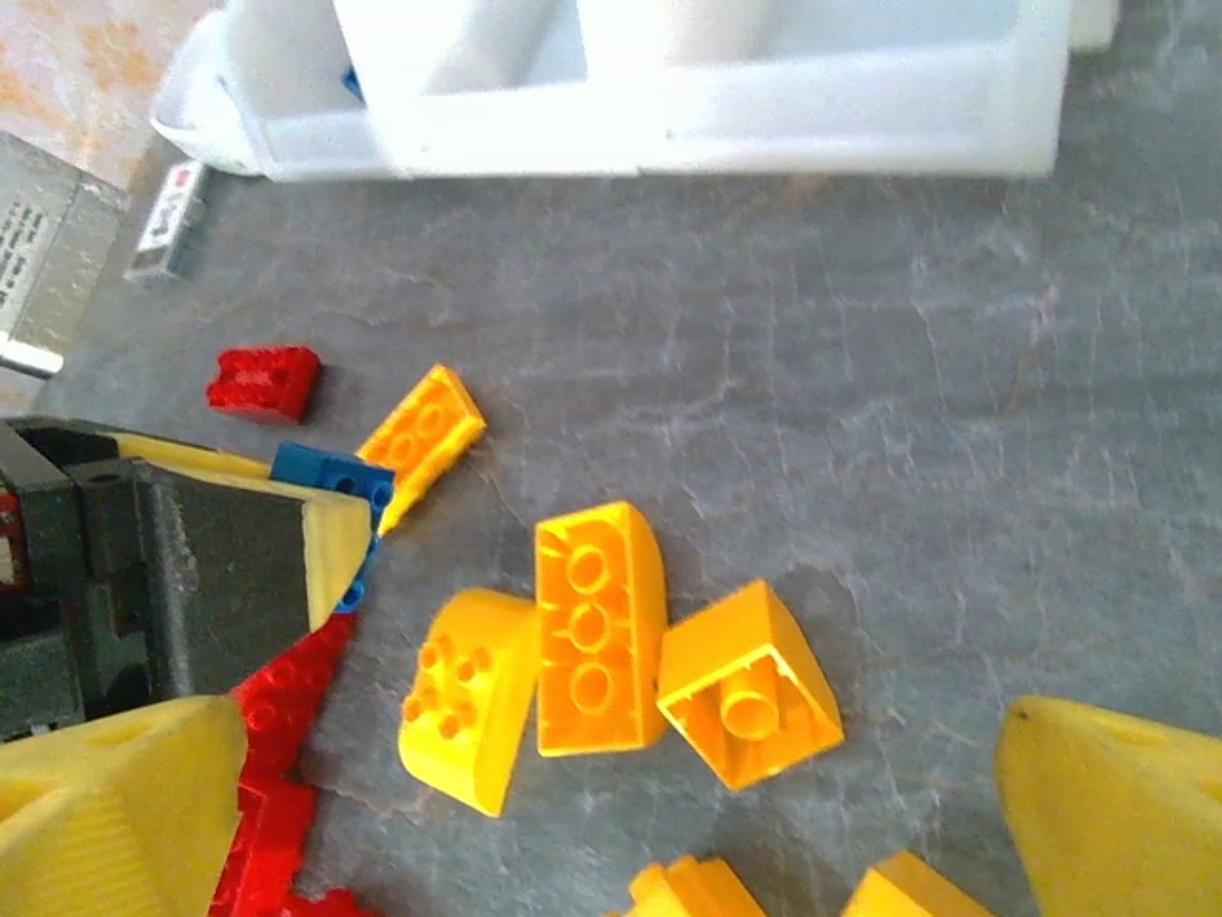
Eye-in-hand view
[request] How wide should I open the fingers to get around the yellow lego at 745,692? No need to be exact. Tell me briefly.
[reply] About 37 mm across.
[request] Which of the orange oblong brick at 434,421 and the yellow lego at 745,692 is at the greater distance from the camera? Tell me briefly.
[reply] The orange oblong brick, I'd say.
